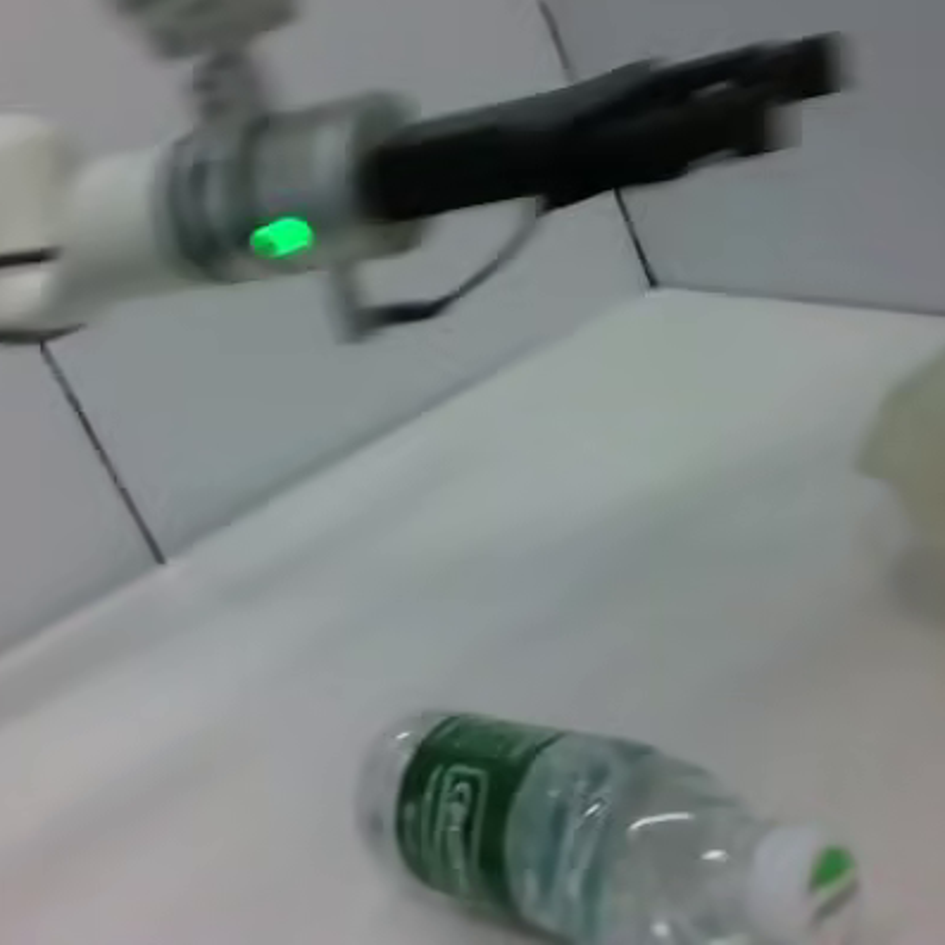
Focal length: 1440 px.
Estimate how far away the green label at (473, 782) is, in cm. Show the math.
Real size ≈ 5.6 cm
Edges: (447, 894), (489, 720)
Size in pixels = √((489 - 447)² + (894 - 720)²) = 179 px
Distance = focal length × real size / size in pixels = 1440 × 5.6 / 179 = 45.1 cm
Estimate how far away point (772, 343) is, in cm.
87.0
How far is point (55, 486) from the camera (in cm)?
92.0
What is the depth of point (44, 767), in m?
0.728
